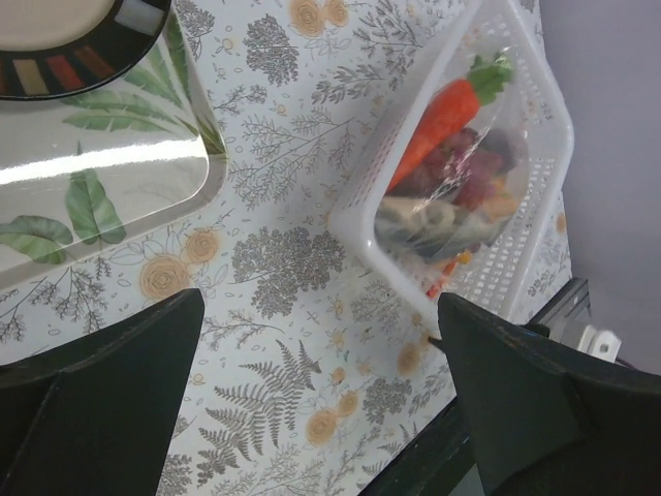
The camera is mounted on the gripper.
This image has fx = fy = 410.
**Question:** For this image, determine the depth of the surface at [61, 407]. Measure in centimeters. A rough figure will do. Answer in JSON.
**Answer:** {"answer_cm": 7}

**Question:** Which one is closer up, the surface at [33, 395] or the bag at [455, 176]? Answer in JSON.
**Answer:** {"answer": "surface at [33, 395]"}

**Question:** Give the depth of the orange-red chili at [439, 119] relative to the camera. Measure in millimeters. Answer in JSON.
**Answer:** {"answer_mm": 383}

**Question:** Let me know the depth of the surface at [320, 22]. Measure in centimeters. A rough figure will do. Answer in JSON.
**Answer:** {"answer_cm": 41}

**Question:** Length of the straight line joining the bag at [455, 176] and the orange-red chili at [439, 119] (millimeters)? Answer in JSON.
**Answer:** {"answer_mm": 58}

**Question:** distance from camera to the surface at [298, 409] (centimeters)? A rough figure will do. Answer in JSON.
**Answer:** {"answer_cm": 42}

